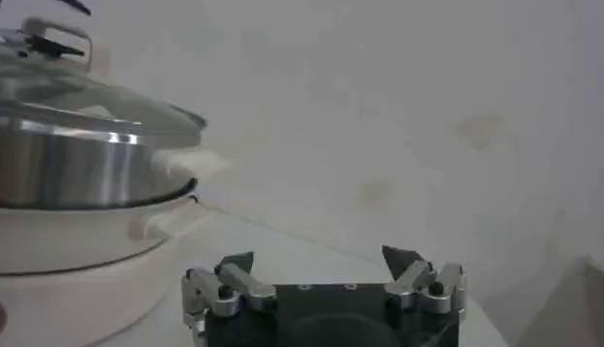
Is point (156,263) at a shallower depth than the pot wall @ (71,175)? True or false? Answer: False
